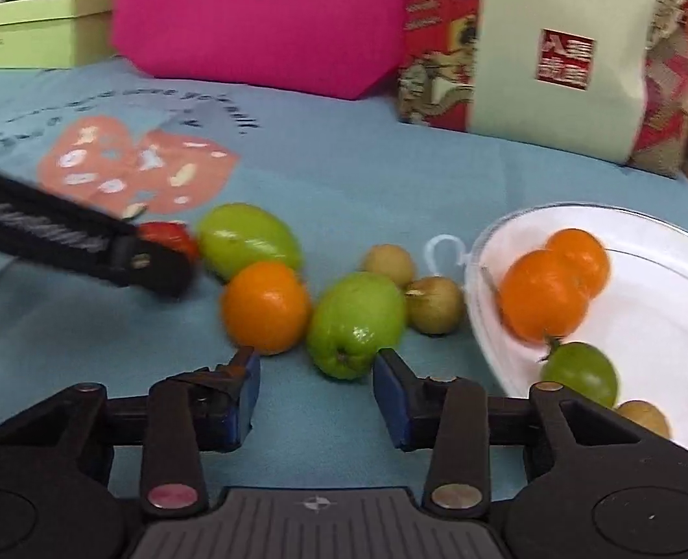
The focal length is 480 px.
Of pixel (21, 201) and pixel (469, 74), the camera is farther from pixel (469, 74).
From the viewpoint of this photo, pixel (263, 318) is 6.7 in away.
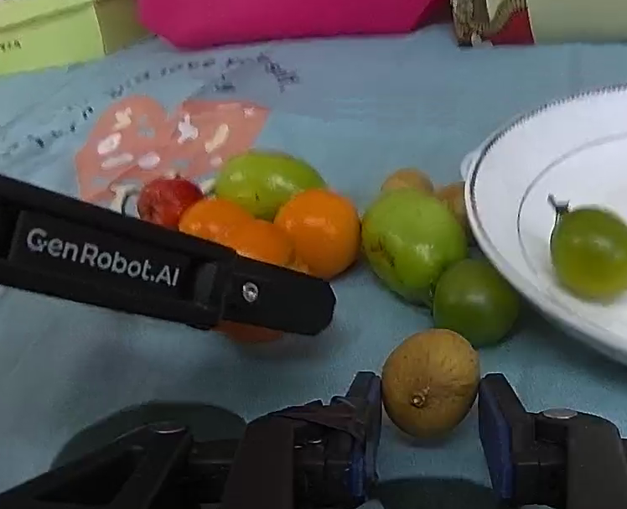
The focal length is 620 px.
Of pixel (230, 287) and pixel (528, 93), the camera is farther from pixel (528, 93).
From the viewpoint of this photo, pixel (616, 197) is 9.3 in away.
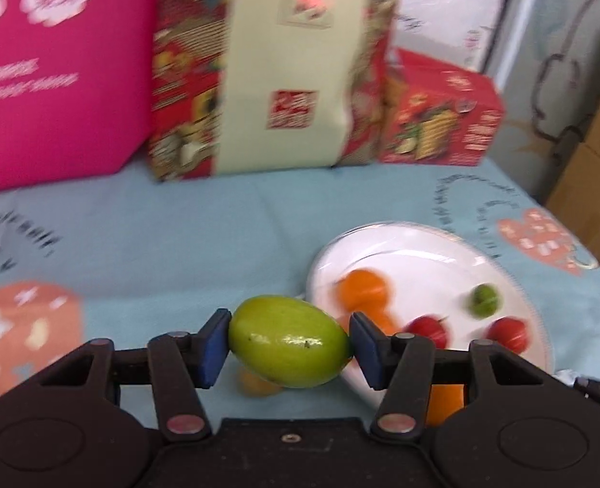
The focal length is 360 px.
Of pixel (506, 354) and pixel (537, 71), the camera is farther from pixel (537, 71).
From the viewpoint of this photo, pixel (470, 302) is 11.0 in away.
